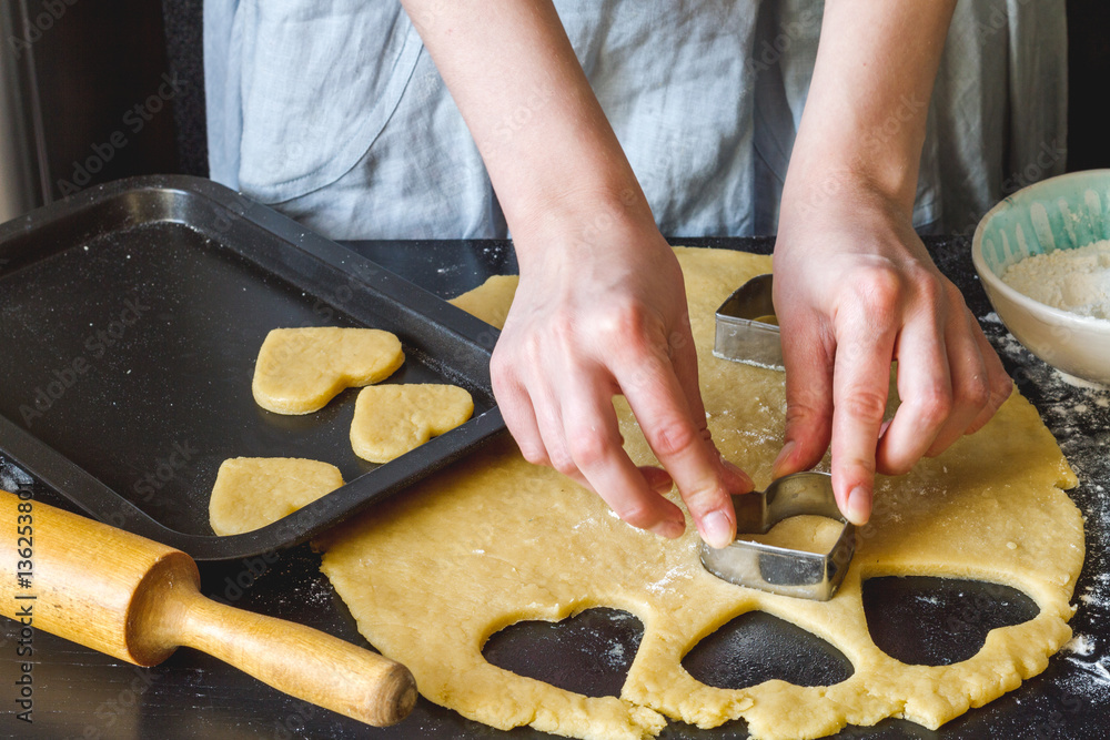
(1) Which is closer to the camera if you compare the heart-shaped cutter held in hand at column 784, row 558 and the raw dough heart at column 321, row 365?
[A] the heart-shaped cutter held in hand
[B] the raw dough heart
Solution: A
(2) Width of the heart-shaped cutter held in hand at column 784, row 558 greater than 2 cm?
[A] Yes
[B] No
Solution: A
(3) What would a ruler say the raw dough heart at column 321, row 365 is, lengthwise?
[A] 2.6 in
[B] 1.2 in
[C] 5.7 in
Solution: A
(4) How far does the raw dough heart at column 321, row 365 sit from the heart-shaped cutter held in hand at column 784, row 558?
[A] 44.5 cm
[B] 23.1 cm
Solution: B
